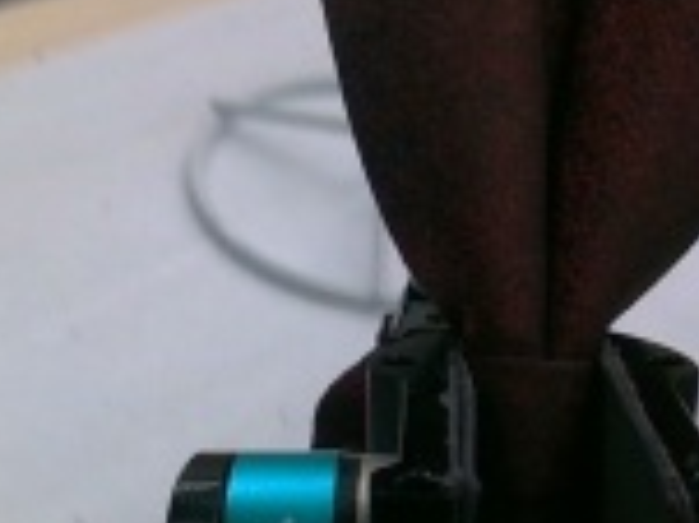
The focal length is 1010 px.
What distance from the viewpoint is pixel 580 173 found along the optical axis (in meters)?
0.084

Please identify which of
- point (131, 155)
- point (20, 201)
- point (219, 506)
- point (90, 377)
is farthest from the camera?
point (131, 155)

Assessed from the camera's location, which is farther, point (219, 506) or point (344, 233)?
point (344, 233)

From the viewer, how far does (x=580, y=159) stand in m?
0.084

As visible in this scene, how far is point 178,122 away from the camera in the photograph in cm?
39.9

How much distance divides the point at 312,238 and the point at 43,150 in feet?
0.337

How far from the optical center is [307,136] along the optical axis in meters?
0.404

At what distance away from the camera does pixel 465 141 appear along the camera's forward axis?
0.083 meters

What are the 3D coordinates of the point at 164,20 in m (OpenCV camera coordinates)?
(-0.079, -0.104, 0.456)

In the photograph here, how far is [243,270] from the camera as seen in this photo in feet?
1.113

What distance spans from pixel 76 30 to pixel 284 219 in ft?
0.555

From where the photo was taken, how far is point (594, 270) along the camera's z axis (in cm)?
8.5

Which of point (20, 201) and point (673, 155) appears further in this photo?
point (20, 201)

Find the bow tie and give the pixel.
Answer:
(567,94)

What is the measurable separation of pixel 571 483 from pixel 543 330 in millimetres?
14

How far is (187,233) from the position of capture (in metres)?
0.349

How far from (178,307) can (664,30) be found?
0.833 ft

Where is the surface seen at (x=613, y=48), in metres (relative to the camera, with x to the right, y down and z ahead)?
(0.022, -0.017, 0.083)
